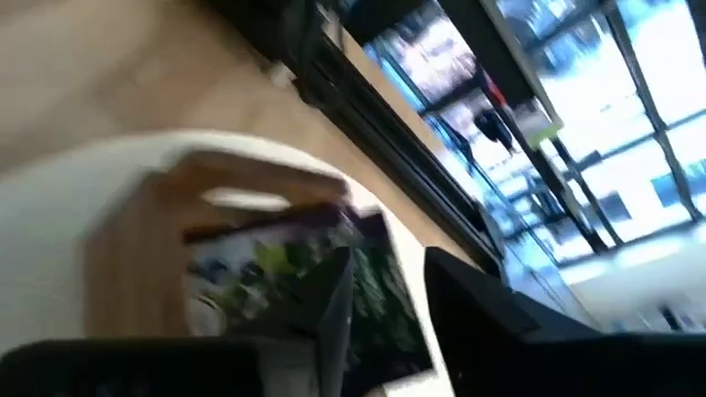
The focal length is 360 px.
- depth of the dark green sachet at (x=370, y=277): 128 mm.
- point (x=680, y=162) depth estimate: 3424 mm.
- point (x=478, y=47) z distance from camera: 603 mm.
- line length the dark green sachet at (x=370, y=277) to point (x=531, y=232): 3234 mm.
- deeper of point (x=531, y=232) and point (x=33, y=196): Point (x=531, y=232).
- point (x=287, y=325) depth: 60 mm.
